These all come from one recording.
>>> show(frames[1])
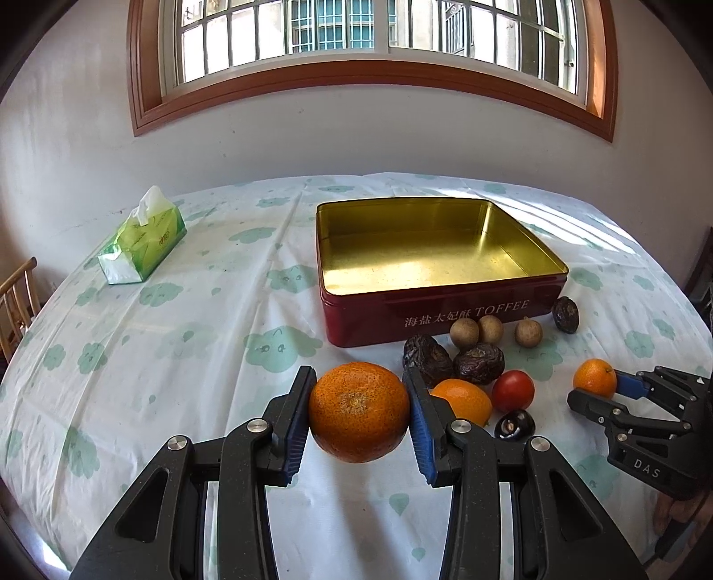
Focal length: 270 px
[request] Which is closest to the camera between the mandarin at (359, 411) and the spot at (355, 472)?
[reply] mandarin at (359, 411)
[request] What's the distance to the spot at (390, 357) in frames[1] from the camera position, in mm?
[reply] 206
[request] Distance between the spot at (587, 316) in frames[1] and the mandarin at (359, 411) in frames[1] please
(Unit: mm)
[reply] 292
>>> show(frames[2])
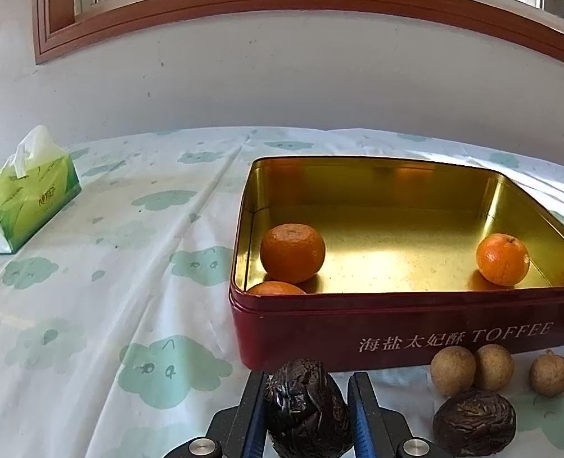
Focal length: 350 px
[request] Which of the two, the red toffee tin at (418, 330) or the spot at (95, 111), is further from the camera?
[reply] spot at (95, 111)
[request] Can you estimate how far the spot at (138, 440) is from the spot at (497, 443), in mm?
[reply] 160
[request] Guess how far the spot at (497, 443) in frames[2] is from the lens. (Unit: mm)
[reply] 100
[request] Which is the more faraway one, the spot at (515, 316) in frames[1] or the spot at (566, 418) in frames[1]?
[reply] spot at (515, 316) in frames[1]
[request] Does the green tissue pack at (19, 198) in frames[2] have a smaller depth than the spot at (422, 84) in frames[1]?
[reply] yes
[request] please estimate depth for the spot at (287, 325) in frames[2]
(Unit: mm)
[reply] 144
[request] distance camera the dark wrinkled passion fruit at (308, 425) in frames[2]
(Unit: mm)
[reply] 90
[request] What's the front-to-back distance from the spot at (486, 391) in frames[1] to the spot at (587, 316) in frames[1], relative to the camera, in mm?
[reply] 51
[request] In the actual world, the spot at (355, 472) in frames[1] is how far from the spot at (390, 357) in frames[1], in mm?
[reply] 92
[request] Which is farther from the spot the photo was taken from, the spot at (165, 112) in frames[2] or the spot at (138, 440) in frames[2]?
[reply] spot at (165, 112) in frames[2]
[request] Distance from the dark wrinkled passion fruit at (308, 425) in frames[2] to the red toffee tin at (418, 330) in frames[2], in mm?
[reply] 80
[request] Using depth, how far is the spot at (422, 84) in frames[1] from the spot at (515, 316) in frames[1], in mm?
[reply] 608
